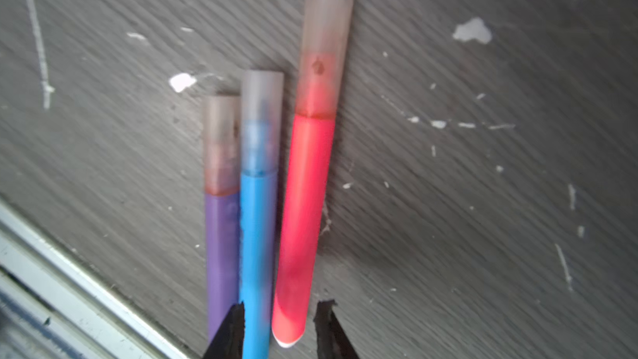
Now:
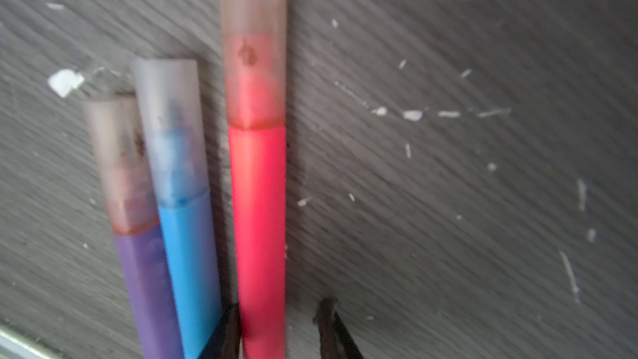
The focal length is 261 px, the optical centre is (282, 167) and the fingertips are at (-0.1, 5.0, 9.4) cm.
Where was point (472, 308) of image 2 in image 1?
[480, 288]
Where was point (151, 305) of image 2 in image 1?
[222, 256]
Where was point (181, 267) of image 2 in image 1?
[250, 226]
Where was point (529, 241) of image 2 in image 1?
[529, 232]
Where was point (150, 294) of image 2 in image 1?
[222, 246]
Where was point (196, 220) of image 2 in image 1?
[266, 190]
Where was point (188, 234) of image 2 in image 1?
[260, 199]
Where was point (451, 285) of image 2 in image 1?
[464, 266]
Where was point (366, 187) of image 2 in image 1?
[398, 177]
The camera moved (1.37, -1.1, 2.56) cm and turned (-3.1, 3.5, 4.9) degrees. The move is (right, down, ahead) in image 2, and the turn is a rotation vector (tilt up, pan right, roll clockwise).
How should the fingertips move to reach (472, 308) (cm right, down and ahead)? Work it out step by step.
In image 1: (480, 288)
Lens distortion: small
Without the rotation = (480, 288) rotated by (3.1, -3.5, -4.9) degrees = (460, 251)
Parallax in y = 251 - 308 = -57 px
Pixels from centre = 251 - 167 = 84 px
Depth = (focal length * move down - pixels from centre * move ahead) / parallax = (261 * (-1.1) - 84 * 2.56) / (-57) = (-287.1 - 215.04) / (-57) = -502.14 / (-57) = 8.8 cm
Right of the camera ~ 6.5 cm
Down from the camera ~ 4.5 cm
Offset = (right, down, depth) - fingertips = (6.5, 4.5, 8.8) - (-0.1, 5.0, 9.4) = (6.6, -0.5, -0.6) cm
Between the fingers? no
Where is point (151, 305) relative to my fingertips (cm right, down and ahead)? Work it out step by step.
In image 1: (222, 256)
Lens distortion: small
Without the rotation = (222, 256) rotated by (3.1, -3.5, -4.9) degrees = (213, 247)
Parallax in x = 213 - 151 = 62 px
Pixels from centre = 213 - 282 = -69 px
Depth = (focal length * move right - pixels from centre * move ahead) / parallax = (261 * 1.37 - (-69) * 2.56) / 62 = (357.57 - (-176.64)) / 62 = 534.21 / 62 = 8.6 cm
Right of the camera ~ -4.3 cm
Down from the camera ~ 4.3 cm
Offset = (right, down, depth) - fingertips = (-4.3, 4.3, 8.6) - (-0.1, 5.0, 9.4) = (-4.2, -0.7, -0.8) cm
Between the fingers? maybe
